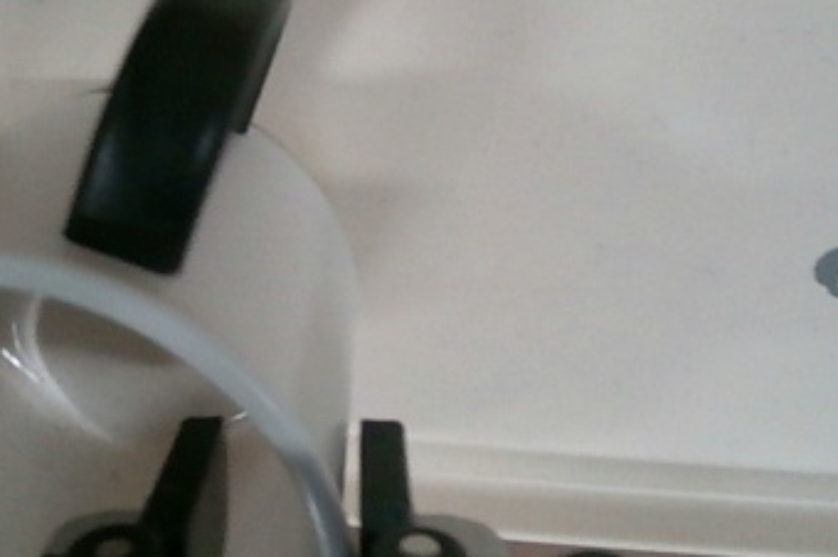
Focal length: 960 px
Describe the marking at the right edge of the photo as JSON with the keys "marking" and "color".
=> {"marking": "spot", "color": "gray"}
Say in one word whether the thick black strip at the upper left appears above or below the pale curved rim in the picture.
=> Above
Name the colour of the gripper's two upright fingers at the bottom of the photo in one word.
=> Black
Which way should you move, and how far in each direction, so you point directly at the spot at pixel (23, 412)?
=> 0.059 meters to the left, 0.003 meters up
